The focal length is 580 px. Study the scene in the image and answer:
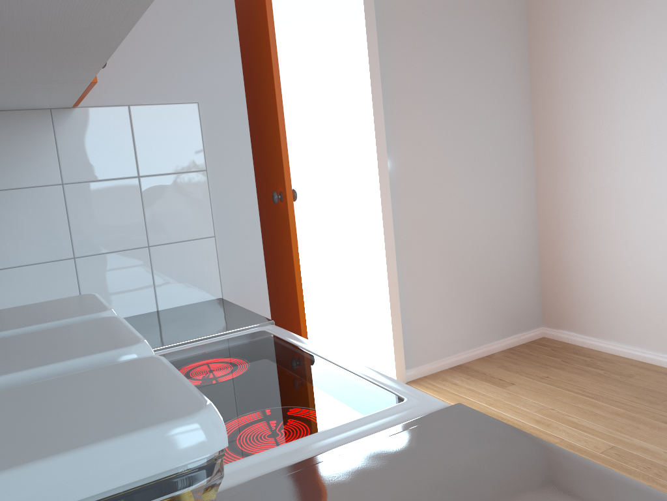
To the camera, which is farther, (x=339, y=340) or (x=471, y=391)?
(x=339, y=340)

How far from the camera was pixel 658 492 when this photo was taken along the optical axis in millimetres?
554

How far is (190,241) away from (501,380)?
2082 millimetres

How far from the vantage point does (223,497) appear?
622mm

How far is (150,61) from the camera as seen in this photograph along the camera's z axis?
1522mm

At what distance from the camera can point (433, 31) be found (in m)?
3.10

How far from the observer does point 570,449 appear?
2290 millimetres

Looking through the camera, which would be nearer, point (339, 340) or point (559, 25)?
point (559, 25)

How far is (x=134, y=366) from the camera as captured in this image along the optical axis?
0.26 m

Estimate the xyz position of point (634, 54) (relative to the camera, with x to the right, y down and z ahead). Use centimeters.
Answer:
(160, -95, 290)

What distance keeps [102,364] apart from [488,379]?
3.04m

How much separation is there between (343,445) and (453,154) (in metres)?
2.73

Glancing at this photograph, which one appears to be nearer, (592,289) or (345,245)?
(592,289)

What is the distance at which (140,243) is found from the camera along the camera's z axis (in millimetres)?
1536

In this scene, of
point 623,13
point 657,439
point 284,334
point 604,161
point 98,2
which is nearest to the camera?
point 98,2

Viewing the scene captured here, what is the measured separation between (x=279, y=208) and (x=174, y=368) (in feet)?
5.11

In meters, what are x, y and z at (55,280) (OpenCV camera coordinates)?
(-0.65, 0.09, 1.44)

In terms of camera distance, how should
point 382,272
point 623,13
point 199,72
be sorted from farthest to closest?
point 382,272 > point 623,13 > point 199,72

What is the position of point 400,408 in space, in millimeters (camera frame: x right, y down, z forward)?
(117, 228, 802)

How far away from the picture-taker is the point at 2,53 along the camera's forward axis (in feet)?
2.74

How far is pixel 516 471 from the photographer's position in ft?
2.01

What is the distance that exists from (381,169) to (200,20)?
60.9 inches

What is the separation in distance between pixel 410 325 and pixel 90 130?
7.03 feet
